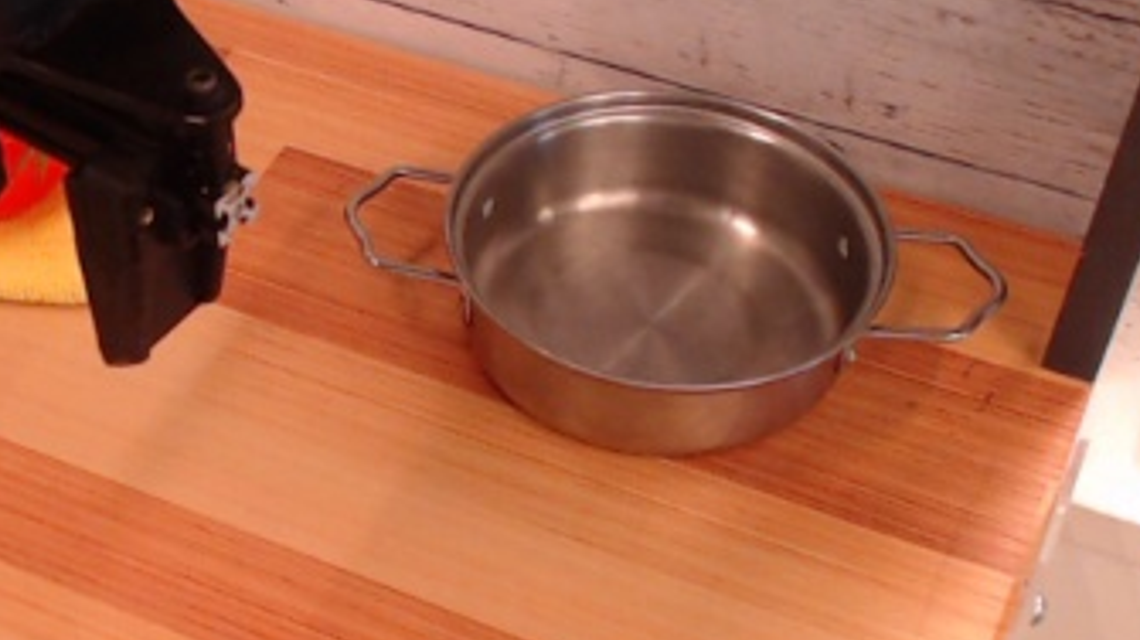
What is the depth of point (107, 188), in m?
0.334
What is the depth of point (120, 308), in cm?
35.7
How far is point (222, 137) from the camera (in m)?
0.331
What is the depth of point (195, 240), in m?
0.370
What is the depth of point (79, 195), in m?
0.341
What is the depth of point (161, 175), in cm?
33.6
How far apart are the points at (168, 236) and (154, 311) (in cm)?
1.7
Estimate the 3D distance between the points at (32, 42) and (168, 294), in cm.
5.7
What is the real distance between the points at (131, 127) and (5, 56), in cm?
2.4
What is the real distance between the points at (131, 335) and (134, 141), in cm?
4.0
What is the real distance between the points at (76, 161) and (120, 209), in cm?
2.3
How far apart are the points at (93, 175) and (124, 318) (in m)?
0.033
